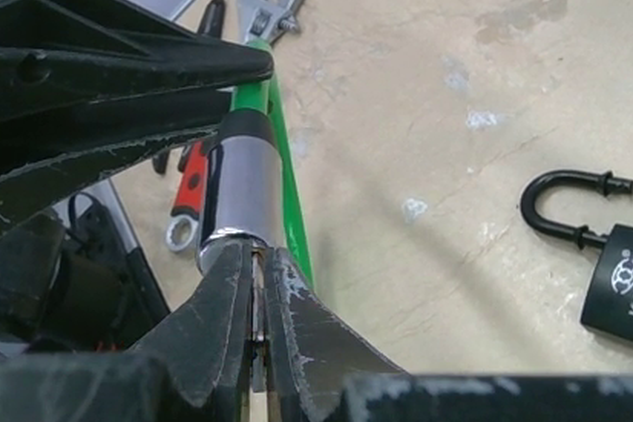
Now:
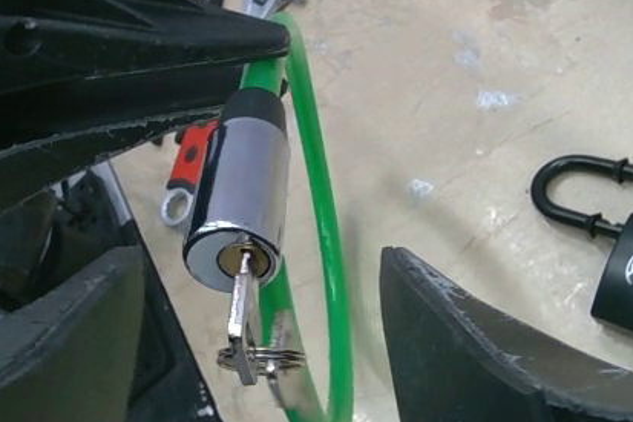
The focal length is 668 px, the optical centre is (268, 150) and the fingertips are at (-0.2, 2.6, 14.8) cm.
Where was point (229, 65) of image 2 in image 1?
[218, 88]
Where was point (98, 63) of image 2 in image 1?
[101, 89]
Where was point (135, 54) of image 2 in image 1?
[134, 80]
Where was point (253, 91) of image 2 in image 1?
[244, 111]
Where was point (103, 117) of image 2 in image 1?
[106, 137]
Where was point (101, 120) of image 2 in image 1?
[104, 140]
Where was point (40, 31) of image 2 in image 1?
[49, 61]
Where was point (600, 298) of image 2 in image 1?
[588, 307]
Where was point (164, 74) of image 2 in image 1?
[161, 97]
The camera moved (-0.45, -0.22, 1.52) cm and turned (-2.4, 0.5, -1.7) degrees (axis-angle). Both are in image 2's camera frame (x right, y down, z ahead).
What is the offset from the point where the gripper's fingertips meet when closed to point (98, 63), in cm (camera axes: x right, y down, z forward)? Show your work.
Match in image 1: (101, 89)
Lens distortion: small
Without the rotation = (101, 89) rotated by (2.4, -0.5, 1.7) degrees = (96, 55)
Disparity in y = 55 − 63 = -8 px, too small to triangulate
Depth ≈ 17.4 cm
Right of the camera = (x − centre x) × depth ÷ focal length = (98 − 268) × 17.4 ÷ 668 = -4.4 cm
Down from the camera = (y − centre y) × depth ÷ focal length = (63 − 150) × 17.4 ÷ 668 = -2.3 cm
From the fingertips = (right, down, depth) − fingertips = (-4.4, -2.3, 17.4) − (-0.2, 2.6, 14.8) = (-4.2, -4.9, 2.6) cm
Between the fingers? no
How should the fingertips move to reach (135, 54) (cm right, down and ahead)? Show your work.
Match in image 1: (134, 80)
Lens distortion: small
Without the rotation = (134, 80) rotated by (2.4, -0.5, 1.7) degrees = (130, 47)
Disparity in y = 47 − 54 = -7 px, too small to triangulate
Depth ≈ 17.8 cm
Right of the camera = (x − centre x) × depth ÷ focal length = (135 − 268) × 17.8 ÷ 668 = -3.5 cm
Down from the camera = (y − centre y) × depth ÷ focal length = (54 − 150) × 17.8 ÷ 668 = -2.6 cm
From the fingertips = (right, down, depth) − fingertips = (-3.5, -2.6, 17.8) − (-0.2, 2.6, 14.8) = (-3.3, -5.2, 3.0) cm
Between the fingers? no
